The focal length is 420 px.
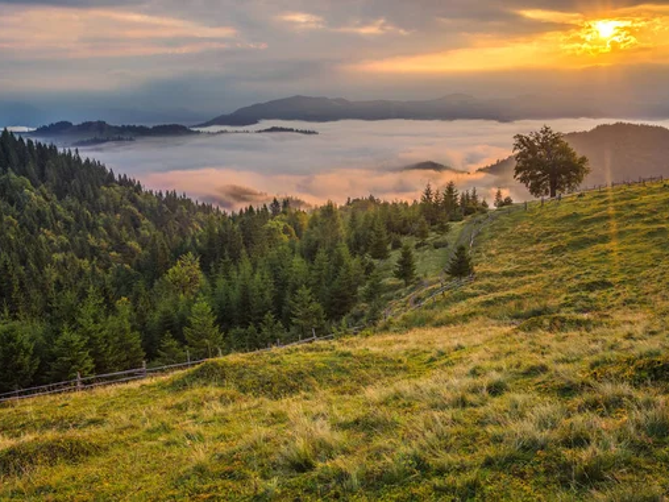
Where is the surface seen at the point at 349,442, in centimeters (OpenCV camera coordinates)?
(32, 399, 884)

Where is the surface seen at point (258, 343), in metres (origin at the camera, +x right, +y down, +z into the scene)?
(-10.57, 12.98, 59.85)

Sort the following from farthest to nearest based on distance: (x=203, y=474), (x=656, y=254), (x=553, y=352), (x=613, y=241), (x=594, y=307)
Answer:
(x=613, y=241), (x=656, y=254), (x=594, y=307), (x=553, y=352), (x=203, y=474)

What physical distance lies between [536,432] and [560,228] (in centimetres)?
5615

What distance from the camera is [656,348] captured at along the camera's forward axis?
1249 centimetres

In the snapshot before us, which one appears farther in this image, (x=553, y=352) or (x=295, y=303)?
(x=295, y=303)

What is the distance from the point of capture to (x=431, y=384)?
1244 centimetres

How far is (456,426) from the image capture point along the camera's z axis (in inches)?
334

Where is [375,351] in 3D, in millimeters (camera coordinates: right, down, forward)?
(2030, 4875, 20540)

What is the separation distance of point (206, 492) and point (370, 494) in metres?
3.01

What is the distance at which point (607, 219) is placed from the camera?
53147 mm

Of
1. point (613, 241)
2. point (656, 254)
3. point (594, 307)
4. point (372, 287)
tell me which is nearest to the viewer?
point (594, 307)

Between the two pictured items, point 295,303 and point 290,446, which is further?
point 295,303

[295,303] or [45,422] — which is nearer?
[45,422]

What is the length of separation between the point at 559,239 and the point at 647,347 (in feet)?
142

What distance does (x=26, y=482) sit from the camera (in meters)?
8.78

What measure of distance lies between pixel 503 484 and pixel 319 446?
371cm

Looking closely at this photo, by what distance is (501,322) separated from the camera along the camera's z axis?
91.6 ft

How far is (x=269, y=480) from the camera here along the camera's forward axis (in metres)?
7.52

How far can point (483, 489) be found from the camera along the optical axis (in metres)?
6.01

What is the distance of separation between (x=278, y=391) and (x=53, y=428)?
768 cm

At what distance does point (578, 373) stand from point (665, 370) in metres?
1.88

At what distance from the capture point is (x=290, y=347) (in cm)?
2550
